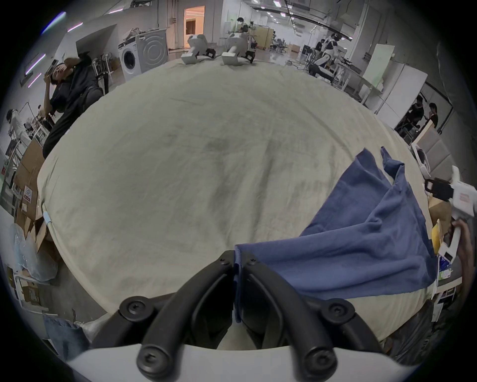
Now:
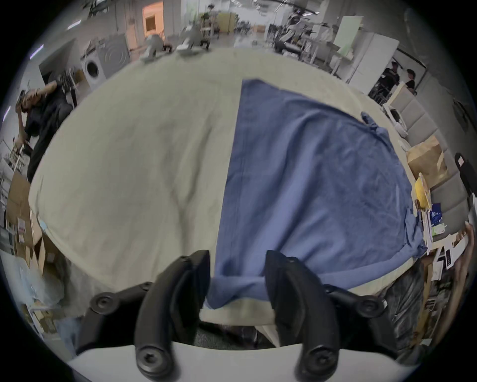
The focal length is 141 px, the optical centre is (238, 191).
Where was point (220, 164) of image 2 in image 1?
[284, 208]
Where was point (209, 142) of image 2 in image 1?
[271, 176]
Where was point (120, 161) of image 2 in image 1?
[155, 175]
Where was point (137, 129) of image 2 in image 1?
[179, 137]
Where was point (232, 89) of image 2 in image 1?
[288, 114]
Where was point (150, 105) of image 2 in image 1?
[196, 111]
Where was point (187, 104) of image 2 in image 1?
[242, 122]
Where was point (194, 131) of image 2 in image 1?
[253, 158]
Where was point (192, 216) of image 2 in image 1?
hidden
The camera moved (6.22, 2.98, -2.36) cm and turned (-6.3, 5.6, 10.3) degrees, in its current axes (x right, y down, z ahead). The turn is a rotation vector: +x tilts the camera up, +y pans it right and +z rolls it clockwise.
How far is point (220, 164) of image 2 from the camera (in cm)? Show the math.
Match in image 1: (284, 208)
Lens distortion: small
Corrected for the turn = (284, 208) rotated by (6.3, -5.6, -10.3) degrees = (270, 185)
Shift in x = 270 - 220 = 50 px
Pixels from centre = 270 - 238 = 32 px
Depth = (focal length * move right - pixels from centre * move ahead) / shift = (141 * 6.22 - 32 * (-2.36)) / 50 = (877.02 - (-75.52)) / 50 = 952.54 / 50 = 19.1 cm
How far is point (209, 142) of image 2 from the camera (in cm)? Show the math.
Match in image 1: (271, 176)
Lens distortion: small
Corrected for the turn = (271, 176) rotated by (6.3, -5.6, -10.3) degrees = (253, 156)
Shift in x = 253 - 209 = 44 px
Pixels from centre = 253 - 238 = 15 px
Depth = (focal length * move right - pixels from centre * move ahead) / shift = (141 * 6.22 - 15 * (-2.36)) / 44 = (877.02 - (-35.4)) / 44 = 912.42 / 44 = 20.7 cm
